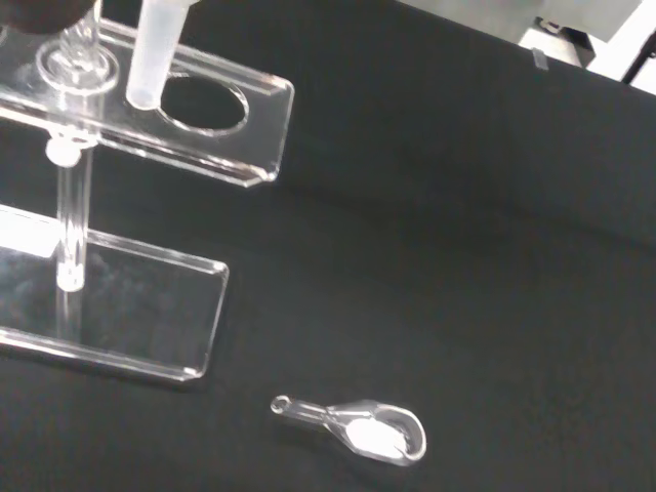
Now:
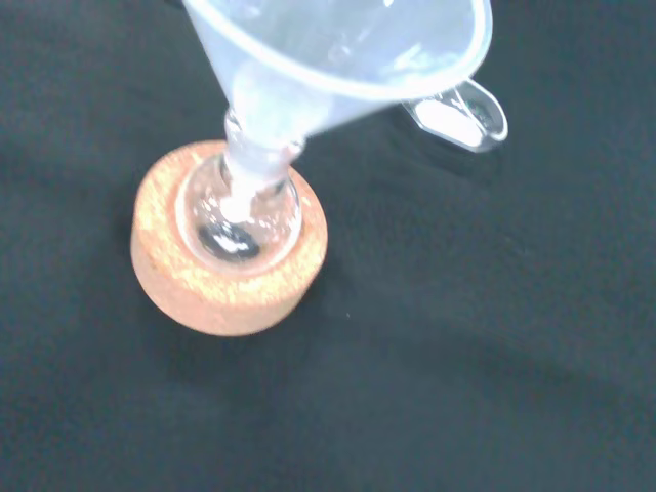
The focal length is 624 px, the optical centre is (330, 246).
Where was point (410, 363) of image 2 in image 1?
out of view
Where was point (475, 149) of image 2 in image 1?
[398, 462]
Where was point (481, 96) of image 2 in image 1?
[401, 417]
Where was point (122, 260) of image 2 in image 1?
out of view
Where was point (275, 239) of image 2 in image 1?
out of view
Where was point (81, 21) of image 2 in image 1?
[45, 428]
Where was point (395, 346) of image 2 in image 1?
out of view
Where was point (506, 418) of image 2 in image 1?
out of view
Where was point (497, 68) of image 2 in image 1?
[411, 362]
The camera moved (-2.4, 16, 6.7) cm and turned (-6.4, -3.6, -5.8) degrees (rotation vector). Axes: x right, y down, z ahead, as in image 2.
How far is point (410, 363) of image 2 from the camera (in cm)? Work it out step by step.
Same point in image 1: out of view, so can't triangulate
Depth by eye: about 28.8 cm
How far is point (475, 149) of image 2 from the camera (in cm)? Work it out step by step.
Same point in image 1: (398, 462)
Lens distortion: small
With the camera's turn undone = (398, 462) rotated by (6.4, 3.6, 5.8) degrees = (417, 395)
Shift in y = 395 - 149 = 246 px
Pixels from centre = 395 - 246 = 149 px
Depth = (focal length * move down - pixels from centre * move ahead) / shift = (624 * 16 - 149 * 6.7) / 246 = (9984 - 998.3) / 246 = 8985.7 / 246 = 36.5 cm
